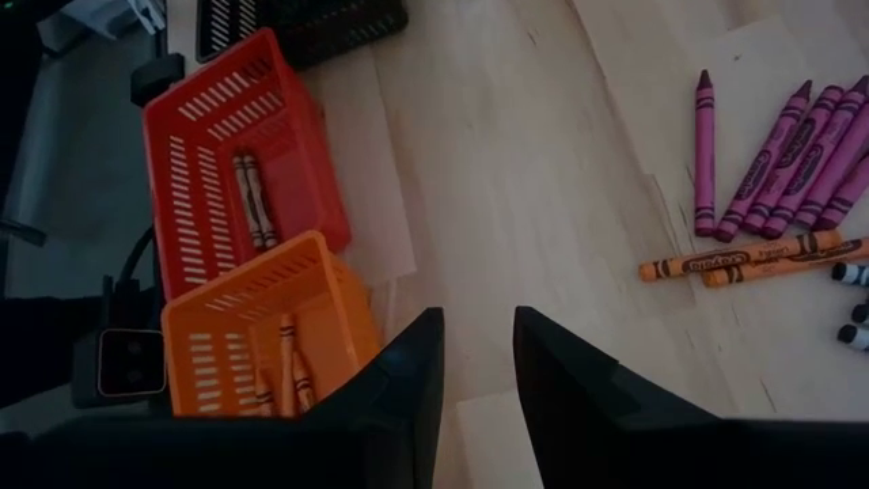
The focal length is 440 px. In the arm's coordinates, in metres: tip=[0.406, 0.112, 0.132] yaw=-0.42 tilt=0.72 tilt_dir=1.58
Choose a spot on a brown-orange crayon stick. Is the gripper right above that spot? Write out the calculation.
Brown-orange crayon stick: pixel (816, 242)
Going straight down, the gripper lands at: (547, 351)
Offset right in the picture ≈ 0.124 m
Offset up in the picture ≈ 0.044 m
Picture right, in the arm's axes = (cos(yaw), sin(yaw)) = (cos(-0.42), sin(-0.42)) = (0.913, -0.408)
Picture up, in the arm's axes = (-sin(yaw), cos(yaw)) = (0.408, 0.913)
Move = offset right × picture right + offset up × picture up = 0.124 × (0.913, -0.408) + 0.044 × (0.408, 0.913) = (0.131, -0.010) m
Target = tip + move = (0.406, 0.112) + (0.131, -0.010) = (0.537, 0.102) m
Length of the move = √(0.131² + (-0.010)²) = 0.131 m
Lined up (within 0.02 m)? 0.131 ≥ 0.02, so no
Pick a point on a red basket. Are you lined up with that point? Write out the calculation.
Red basket: pixel (242, 106)
Going straight down, the gripper lands at: (547, 351)
Offset right in the picture ≈ -0.201 m
Offset up in the picture ≈ 0.173 m
Picture right, in the arm's axes = (cos(yaw), sin(yaw)) = (cos(-0.42), sin(-0.42)) = (0.913, -0.408)
Picture up, in the arm's axes = (-sin(yaw), cos(yaw)) = (0.408, 0.913)
Move = offset right × picture right + offset up × picture up = -0.201 × (0.913, -0.408) + 0.173 × (0.408, 0.913) = (-0.113, 0.240) m
Target = tip + move = (0.406, 0.112) + (-0.113, 0.240) = (0.293, 0.352) m
Length of the move = √((-0.113)² + 0.240²) = 0.265 m
Lined up (within 0.02 m)? 0.265 ≥ 0.02, so no
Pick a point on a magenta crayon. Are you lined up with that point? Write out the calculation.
Magenta crayon: pixel (789, 120)
Going straight down, the gripper lands at: (547, 351)
Offset right in the picture ≈ 0.126 m
Offset up in the picture ≈ 0.109 m
Picture right, in the arm's axes = (cos(yaw), sin(yaw)) = (cos(-0.42), sin(-0.42)) = (0.913, -0.408)
Picture up, in the arm's axes = (-sin(yaw), cos(yaw)) = (0.408, 0.913)
Move = offset right × picture right + offset up × picture up = 0.126 × (0.913, -0.408) + 0.109 × (0.408, 0.913) = (0.160, 0.048) m
Target = tip + move = (0.406, 0.112) + (0.160, 0.048) = (0.566, 0.160) m
Length of the move = √(0.160² + 0.048²) = 0.167 m
Lined up (within 0.02 m)? 0.167 ≥ 0.02, so no
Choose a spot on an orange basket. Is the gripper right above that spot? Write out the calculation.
Orange basket: pixel (222, 319)
Going straight down, the gripper lands at: (547, 351)
Offset right in the picture ≈ -0.193 m
Offset up in the picture ≈ 0.019 m
Picture right, in the arm's axes = (cos(yaw), sin(yaw)) = (cos(-0.42), sin(-0.42)) = (0.913, -0.408)
Picture up, in the arm's axes = (-sin(yaw), cos(yaw)) = (0.408, 0.913)
Move = offset right × picture right + offset up × picture up = -0.193 × (0.913, -0.408) + 0.019 × (0.408, 0.913) = (-0.168, 0.096) m
Target = tip + move = (0.406, 0.112) + (-0.168, 0.096) = (0.238, 0.208) m
Length of the move = √((-0.168)² + 0.096²) = 0.193 m
Lined up (within 0.02 m)? 0.193 ≥ 0.02, so no
